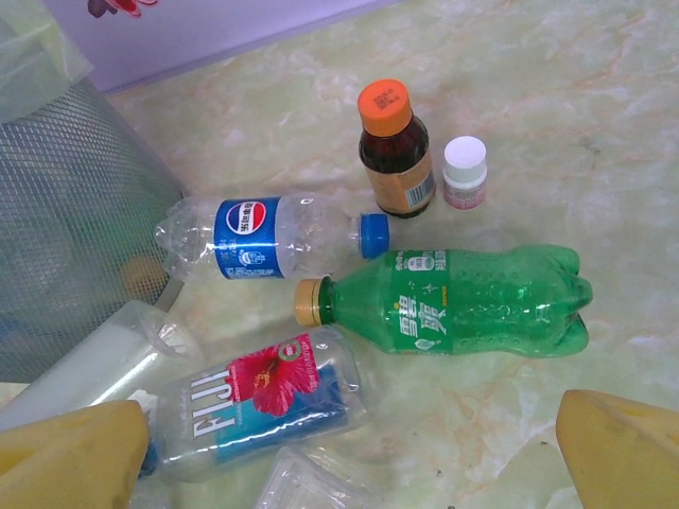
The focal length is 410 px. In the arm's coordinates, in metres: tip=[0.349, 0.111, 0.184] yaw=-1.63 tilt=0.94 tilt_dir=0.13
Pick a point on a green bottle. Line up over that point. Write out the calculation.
Green bottle: pixel (468, 302)
Going straight down, the gripper lands at: (426, 449)
Gap right in the image ≈ 0.034 m
Gap up in the image ≈ 0.064 m
Image right, in the arm's axes = (cos(yaw), sin(yaw)) = (cos(-1.63), sin(-1.63)) = (-0.059, -0.998)
Image up, in the arm's axes = (-sin(yaw), cos(yaw)) = (0.998, -0.059)
Move = gap right * image right + gap up * image up = 0.034 * (-0.059, -0.998) + 0.064 * (0.998, -0.059) = (0.062, -0.038) m
Goal = tip + move = (0.349, 0.111) + (0.062, -0.038) = (0.411, 0.073) m
Distance to move = sqrt(0.062^2 + (-0.038)^2) = 0.073 m
Lined up before the move (within 0.02 m)? 0.073 >= 0.02, so no
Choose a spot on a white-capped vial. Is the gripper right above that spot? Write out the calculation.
White-capped vial: pixel (465, 175)
Going straight down, the gripper lands at: (426, 449)
Gap right in the image ≈ 0.046 m
Gap up in the image ≈ 0.154 m
Image right, in the arm's axes = (cos(yaw), sin(yaw)) = (cos(-1.63), sin(-1.63)) = (-0.059, -0.998)
Image up, in the arm's axes = (-sin(yaw), cos(yaw)) = (0.998, -0.059)
Move = gap right * image right + gap up * image up = 0.046 * (-0.059, -0.998) + 0.154 * (0.998, -0.059) = (0.151, -0.055) m
Goal = tip + move = (0.349, 0.111) + (0.151, -0.055) = (0.500, 0.056) m
Distance to move = sqrt(0.151^2 + (-0.055)^2) = 0.161 m
Lined up (within 0.02 m)? 0.161 >= 0.02, so no
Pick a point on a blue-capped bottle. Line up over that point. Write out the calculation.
Blue-capped bottle: pixel (265, 235)
Going straight down, the gripper lands at: (426, 449)
Gap right in the image ≈ -0.082 m
Gap up in the image ≈ 0.124 m
Image right, in the arm's axes = (cos(yaw), sin(yaw)) = (cos(-1.63), sin(-1.63)) = (-0.059, -0.998)
Image up, in the arm's axes = (-sin(yaw), cos(yaw)) = (0.998, -0.059)
Move = gap right * image right + gap up * image up = -0.082 * (-0.059, -0.998) + 0.124 * (0.998, -0.059) = (0.129, 0.075) m
Goal = tip + move = (0.349, 0.111) + (0.129, 0.075) = (0.478, 0.186) m
Distance to move = sqrt(0.129^2 + 0.075^2) = 0.149 m
Lined up before the move (within 0.02 m)? 0.149 >= 0.02, so no
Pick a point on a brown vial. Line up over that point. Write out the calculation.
Brown vial: pixel (393, 148)
Going straight down, the gripper lands at: (426, 449)
Gap right in the image ≈ 0.006 m, after correcting for the viewing angle (in raw pixels, the point is left of the landing spot)
Gap up in the image ≈ 0.157 m
Image right, in the arm's axes = (cos(yaw), sin(yaw)) = (cos(-1.63), sin(-1.63)) = (-0.059, -0.998)
Image up, in the arm's axes = (-sin(yaw), cos(yaw)) = (0.998, -0.059)
Move = gap right * image right + gap up * image up = 0.006 * (-0.059, -0.998) + 0.157 * (0.998, -0.059) = (0.156, -0.015) m
Goal = tip + move = (0.349, 0.111) + (0.156, -0.015) = (0.505, 0.096) m
Distance to move = sqrt(0.156^2 + (-0.015)^2) = 0.157 m
Lined up before the move (within 0.02 m)? 0.157 >= 0.02, so no
